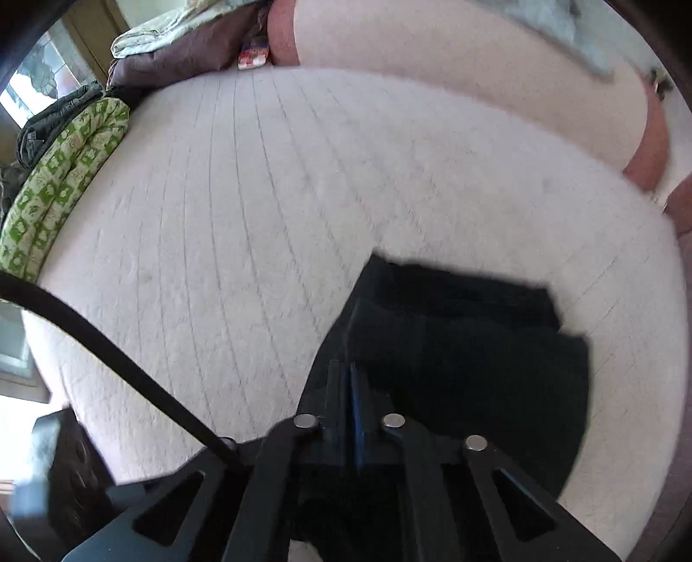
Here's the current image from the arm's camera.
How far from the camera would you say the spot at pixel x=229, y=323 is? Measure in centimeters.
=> 19.2 centimeters
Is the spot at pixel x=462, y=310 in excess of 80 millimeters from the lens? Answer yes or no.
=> yes
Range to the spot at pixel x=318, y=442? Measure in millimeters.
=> 73 millimeters
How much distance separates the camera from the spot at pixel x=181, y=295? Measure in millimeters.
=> 204 millimeters
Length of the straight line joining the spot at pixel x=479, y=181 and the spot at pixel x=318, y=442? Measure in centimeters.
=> 24.7 centimeters
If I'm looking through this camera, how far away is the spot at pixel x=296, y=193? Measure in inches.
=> 8.9 inches
